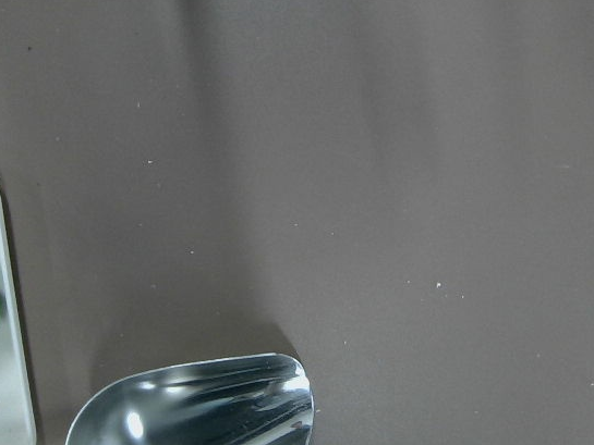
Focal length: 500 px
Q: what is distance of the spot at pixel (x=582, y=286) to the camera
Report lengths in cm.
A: 31.9 centimetres
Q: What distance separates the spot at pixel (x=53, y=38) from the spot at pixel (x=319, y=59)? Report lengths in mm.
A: 170 millimetres
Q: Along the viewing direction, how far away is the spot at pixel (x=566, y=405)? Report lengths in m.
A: 0.325 metres
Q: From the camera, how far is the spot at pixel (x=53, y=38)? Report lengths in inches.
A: 12.7 inches
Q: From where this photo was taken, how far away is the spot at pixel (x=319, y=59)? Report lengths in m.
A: 0.316 metres
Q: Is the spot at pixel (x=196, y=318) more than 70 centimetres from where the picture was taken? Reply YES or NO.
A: NO
